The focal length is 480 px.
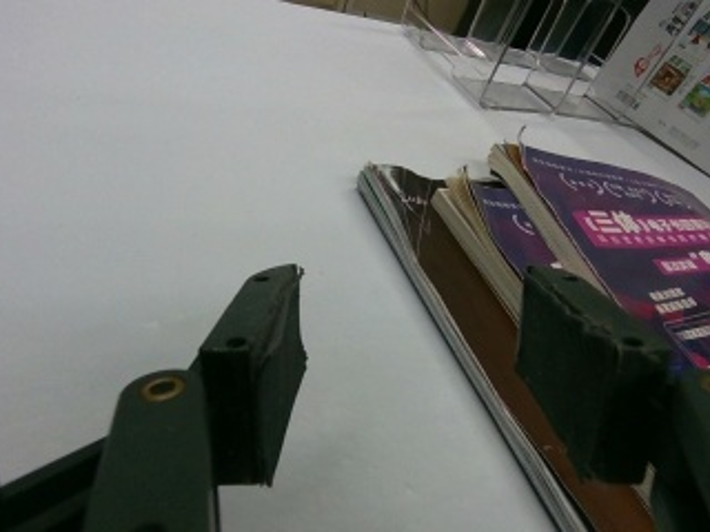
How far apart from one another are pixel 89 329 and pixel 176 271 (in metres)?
0.034

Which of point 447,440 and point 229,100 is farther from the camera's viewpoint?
point 229,100

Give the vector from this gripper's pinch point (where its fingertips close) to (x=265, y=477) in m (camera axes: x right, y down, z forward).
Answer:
(-0.028, 0.025, -0.038)

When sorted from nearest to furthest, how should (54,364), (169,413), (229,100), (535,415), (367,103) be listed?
(169,413) < (54,364) < (535,415) < (229,100) < (367,103)

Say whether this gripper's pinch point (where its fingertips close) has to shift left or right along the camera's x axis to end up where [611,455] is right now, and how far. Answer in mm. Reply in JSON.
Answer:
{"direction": "right", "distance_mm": 26}

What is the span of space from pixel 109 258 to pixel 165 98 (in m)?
0.113

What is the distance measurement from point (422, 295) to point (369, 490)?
3.11 inches

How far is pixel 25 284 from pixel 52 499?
10.7 cm

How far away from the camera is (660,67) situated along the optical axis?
1.400 ft

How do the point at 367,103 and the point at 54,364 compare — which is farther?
the point at 367,103

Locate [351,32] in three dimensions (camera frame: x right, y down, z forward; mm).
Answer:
(-2, -194, 397)

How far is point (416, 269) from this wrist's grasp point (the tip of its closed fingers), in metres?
0.079

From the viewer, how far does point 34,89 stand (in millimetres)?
212

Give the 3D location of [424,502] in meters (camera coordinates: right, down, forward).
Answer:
(0.020, 0.066, 0.133)

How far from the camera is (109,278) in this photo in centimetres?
15.5

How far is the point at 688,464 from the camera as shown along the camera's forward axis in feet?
0.195

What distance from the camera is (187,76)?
0.261 meters

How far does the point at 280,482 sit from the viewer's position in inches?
4.95

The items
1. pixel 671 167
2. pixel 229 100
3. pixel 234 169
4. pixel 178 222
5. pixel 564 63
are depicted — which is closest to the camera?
pixel 178 222

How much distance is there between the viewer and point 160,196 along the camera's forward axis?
0.189 meters

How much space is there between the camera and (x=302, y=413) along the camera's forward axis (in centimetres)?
14.1

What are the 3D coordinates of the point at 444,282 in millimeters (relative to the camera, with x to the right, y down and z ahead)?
(36, 7, 190)

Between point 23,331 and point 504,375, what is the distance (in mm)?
148

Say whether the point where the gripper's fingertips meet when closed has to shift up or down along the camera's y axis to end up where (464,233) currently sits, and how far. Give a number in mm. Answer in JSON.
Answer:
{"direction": "up", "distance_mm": 22}

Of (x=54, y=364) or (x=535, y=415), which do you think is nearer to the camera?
(x=54, y=364)

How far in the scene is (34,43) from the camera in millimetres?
238

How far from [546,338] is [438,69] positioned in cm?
35.7
